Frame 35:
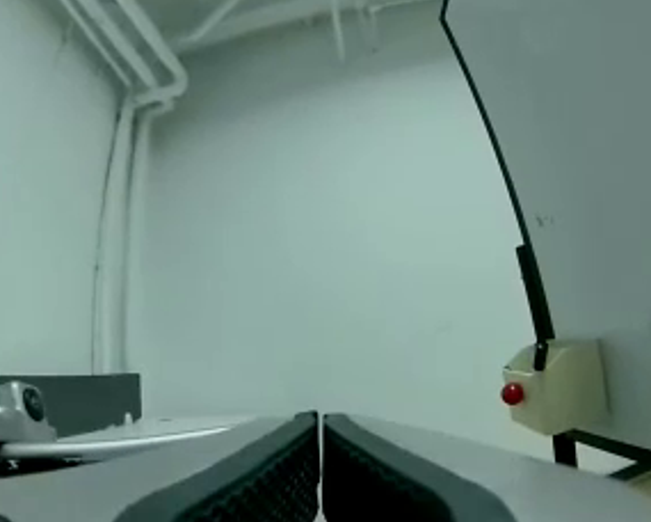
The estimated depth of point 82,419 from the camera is 5 feet.
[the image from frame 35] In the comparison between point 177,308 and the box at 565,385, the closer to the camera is the box at 565,385.
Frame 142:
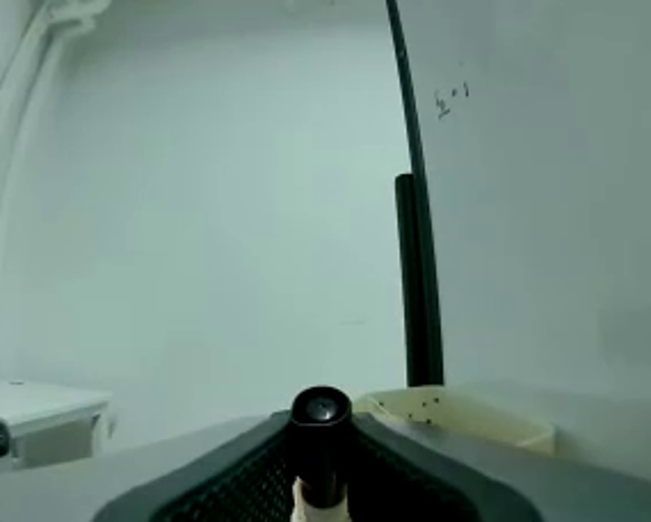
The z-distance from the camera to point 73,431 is 4 feet.
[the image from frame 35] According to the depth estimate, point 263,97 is 8 feet from the camera.
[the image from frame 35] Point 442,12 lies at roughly 2 feet from the camera.
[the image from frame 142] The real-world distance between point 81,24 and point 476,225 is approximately 9 feet.
